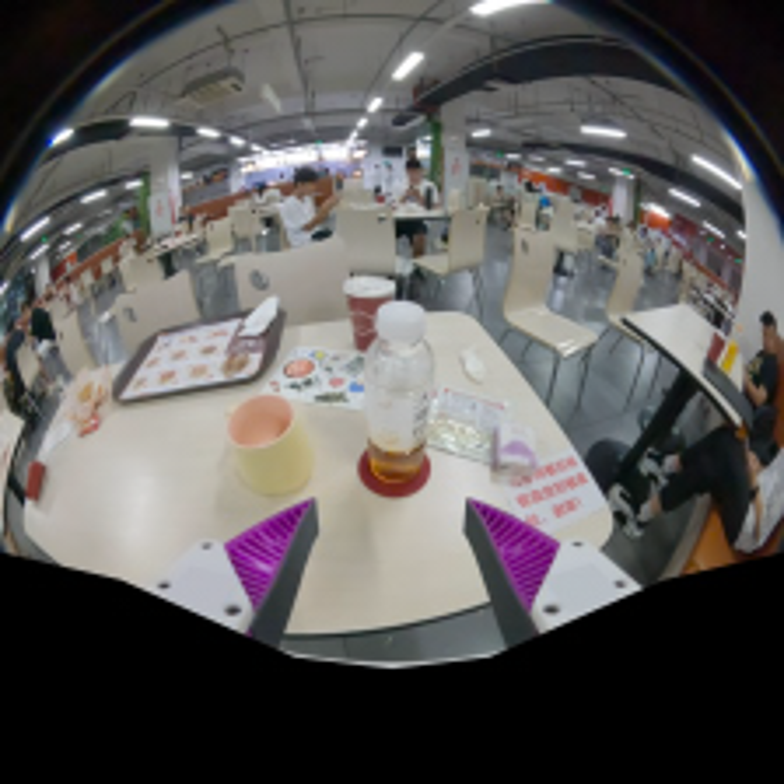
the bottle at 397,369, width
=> about 53 millimeters
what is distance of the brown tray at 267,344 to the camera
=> about 551 millimeters
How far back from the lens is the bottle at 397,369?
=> about 257 millimeters
